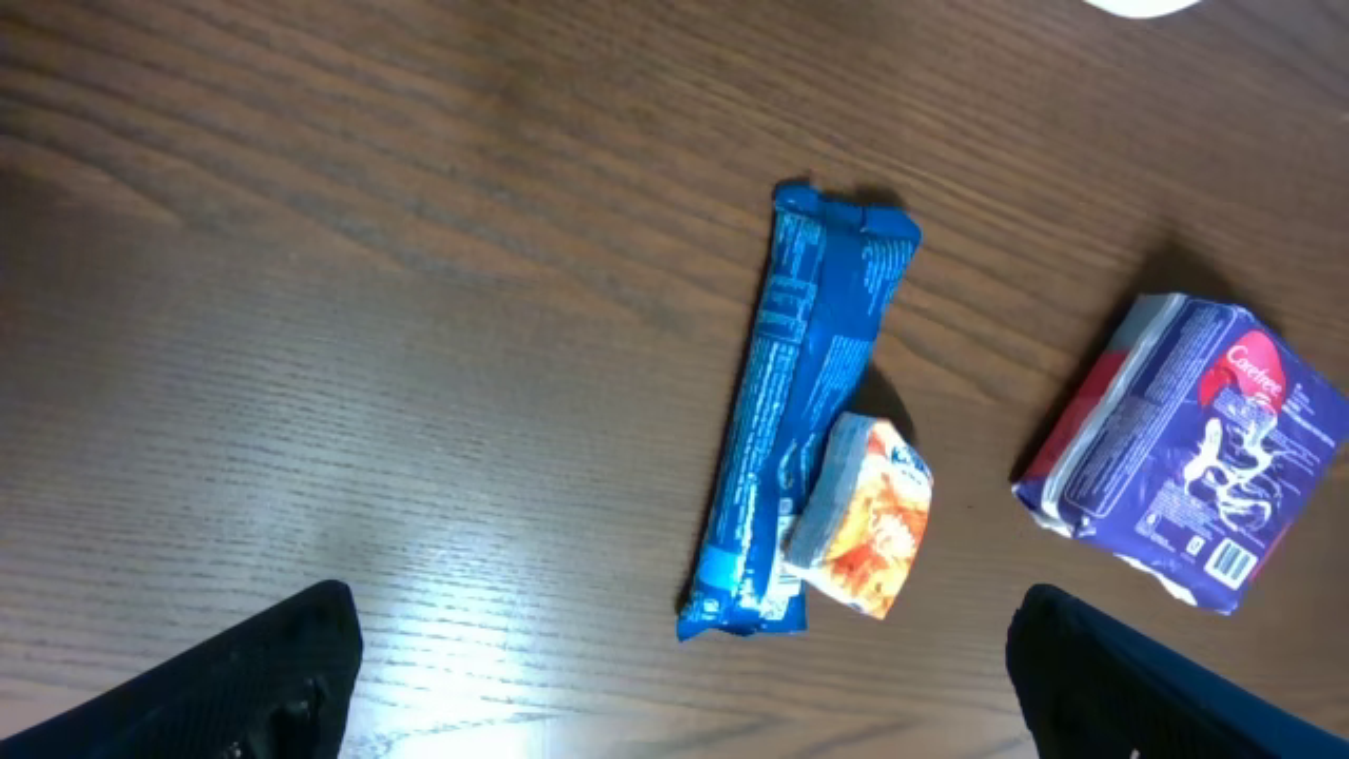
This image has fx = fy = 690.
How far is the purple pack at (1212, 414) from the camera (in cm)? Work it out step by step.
Actual size ≈ 12.5 cm
Opposite edges: (1120, 555), (1268, 330)
Size in pixels = √((1268 − 1120)² + (555 − 330)²) = 269 px
Depth = focal length × actual size ÷ size in pixels = 690 × 12.5 ÷ 269 = 32.1 cm
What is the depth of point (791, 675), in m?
0.341
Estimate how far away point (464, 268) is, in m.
0.256
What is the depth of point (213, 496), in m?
0.250
